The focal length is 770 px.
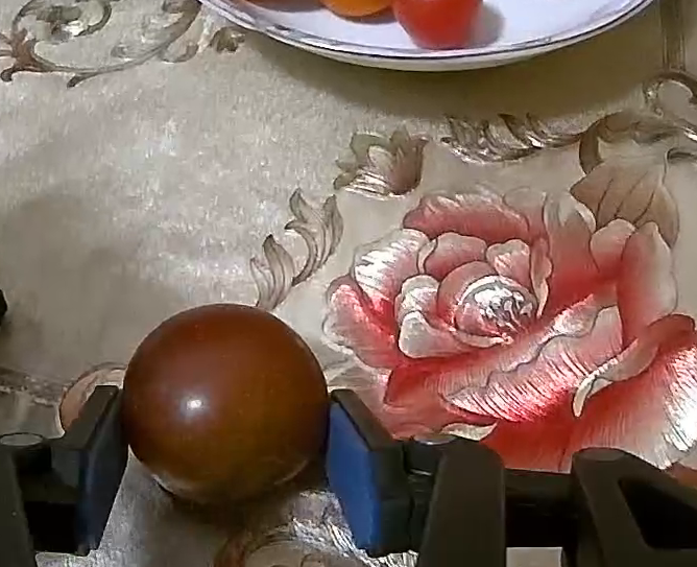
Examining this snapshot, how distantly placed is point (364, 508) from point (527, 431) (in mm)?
78

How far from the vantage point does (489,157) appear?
0.212m

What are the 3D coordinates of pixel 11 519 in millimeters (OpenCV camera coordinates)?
(-34, 25, 72)

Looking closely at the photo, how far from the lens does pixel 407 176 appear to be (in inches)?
8.24

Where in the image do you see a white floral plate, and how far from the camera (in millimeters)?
[595,26], 189 millimeters

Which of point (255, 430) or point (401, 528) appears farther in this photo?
point (255, 430)

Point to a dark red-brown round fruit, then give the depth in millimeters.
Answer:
[224, 402], 125 millimeters

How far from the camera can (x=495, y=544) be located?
0.245 ft

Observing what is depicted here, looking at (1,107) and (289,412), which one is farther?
(1,107)

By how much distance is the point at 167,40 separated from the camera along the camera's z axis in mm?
242

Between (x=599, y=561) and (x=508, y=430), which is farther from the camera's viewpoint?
(x=508, y=430)

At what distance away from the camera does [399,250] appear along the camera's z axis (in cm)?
19.7

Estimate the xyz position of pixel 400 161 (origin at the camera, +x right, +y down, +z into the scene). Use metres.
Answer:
(0.015, -0.033, 0.212)

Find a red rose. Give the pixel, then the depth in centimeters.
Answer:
[522,308], 18.7 centimeters

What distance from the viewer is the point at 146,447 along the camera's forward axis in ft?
0.424

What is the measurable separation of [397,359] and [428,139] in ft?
0.224

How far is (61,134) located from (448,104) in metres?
0.118

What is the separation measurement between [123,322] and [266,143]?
0.066 m

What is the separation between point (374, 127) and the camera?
0.219m

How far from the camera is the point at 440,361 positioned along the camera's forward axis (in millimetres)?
181
